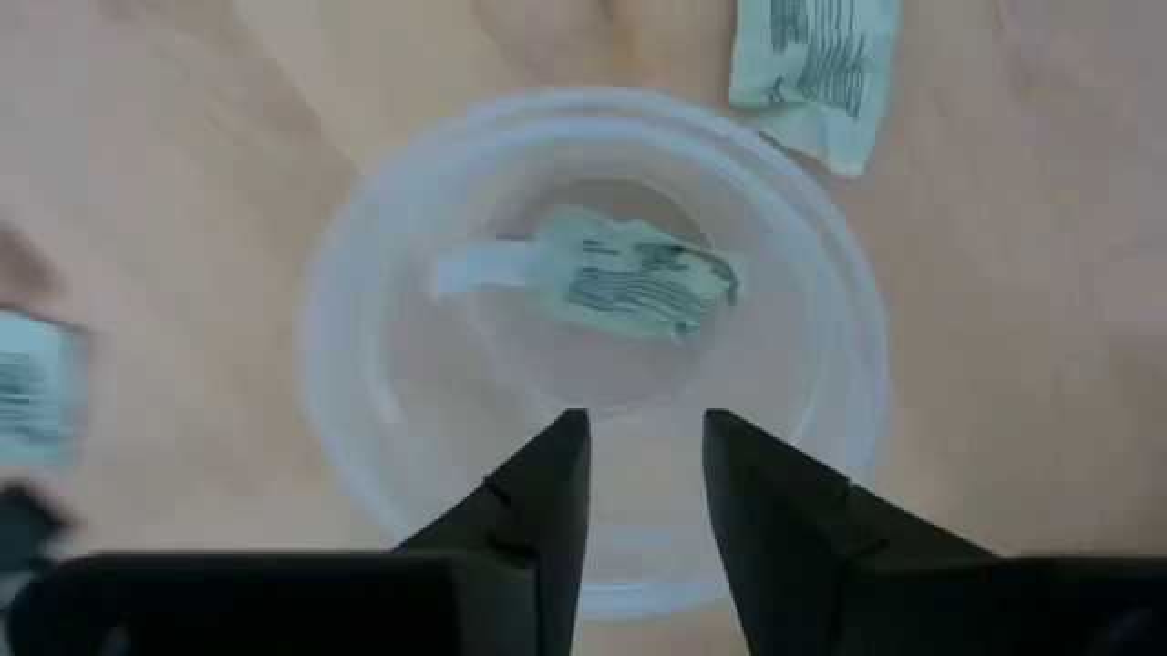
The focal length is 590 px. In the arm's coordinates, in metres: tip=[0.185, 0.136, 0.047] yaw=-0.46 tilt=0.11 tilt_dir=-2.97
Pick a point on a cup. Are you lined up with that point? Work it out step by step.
Cup: at (593, 338)
Going straight down, the gripper lands at: (645, 326)
Offset right in the image ≈ -0.013 m
Offset up in the image ≈ -0.005 m
Image right, in the arm's axes = (cos(yaw), sin(yaw)) = (cos(-0.46), sin(-0.46)) = (0.896, -0.444)
Image up, in the arm's axes = (-sin(yaw), cos(yaw)) = (0.444, 0.896)
Move = offset right · image right + offset up · image up = -0.013 · (0.896, -0.444) + (-0.005) · (0.444, 0.896) = (-0.014, 0.001) m
Goal = tip + move = (0.185, 0.136) + (-0.014, 0.001) = (0.171, 0.137) m
Length of the move = √((-0.014)² + 0.001²) = 0.014 m
Lined up (within 0.02 m)? 0.014 < 0.02, so yes
